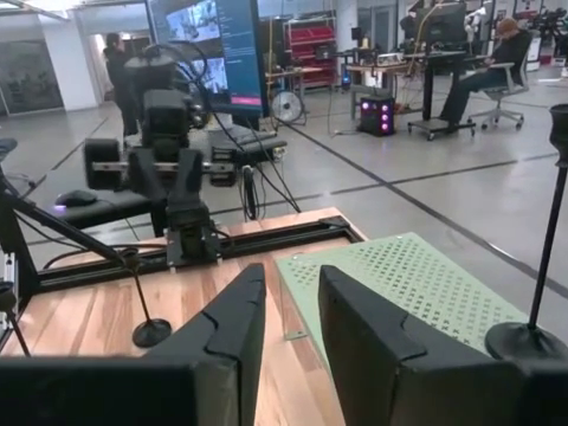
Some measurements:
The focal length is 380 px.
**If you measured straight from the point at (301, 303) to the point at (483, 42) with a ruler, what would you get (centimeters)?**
roughly 504.0 centimeters

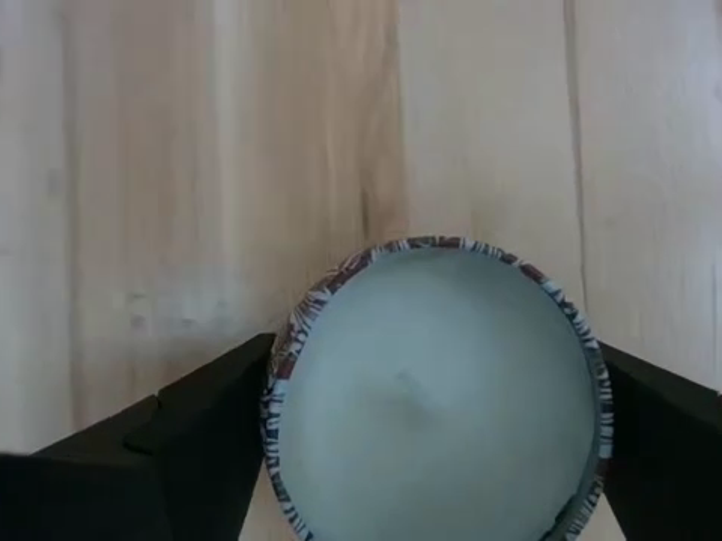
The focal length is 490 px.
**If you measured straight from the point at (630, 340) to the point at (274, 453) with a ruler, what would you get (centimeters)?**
roughly 9.8 centimeters

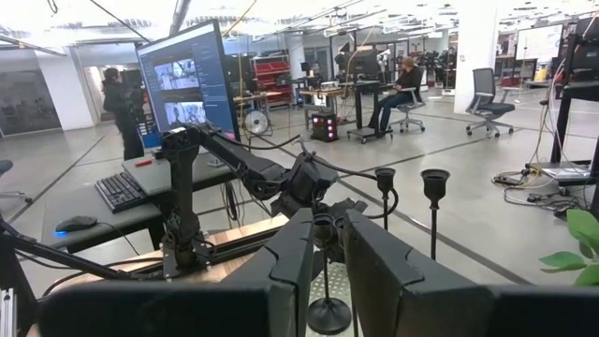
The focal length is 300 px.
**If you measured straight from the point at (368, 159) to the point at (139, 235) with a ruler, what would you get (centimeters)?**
roughly 349.9 centimeters

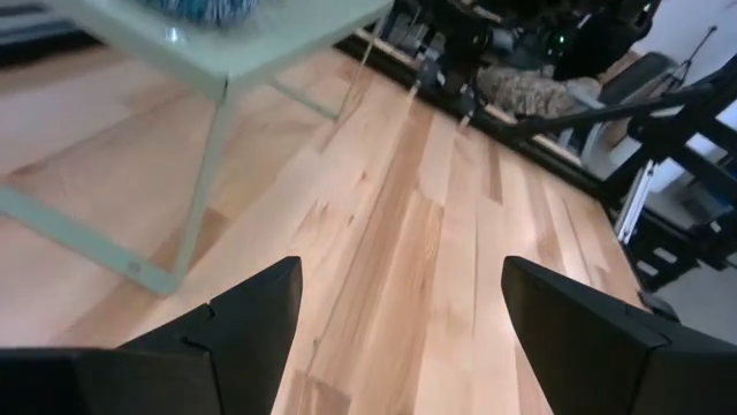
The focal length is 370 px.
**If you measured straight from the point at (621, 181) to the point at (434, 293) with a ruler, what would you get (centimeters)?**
roughly 59.7 centimeters

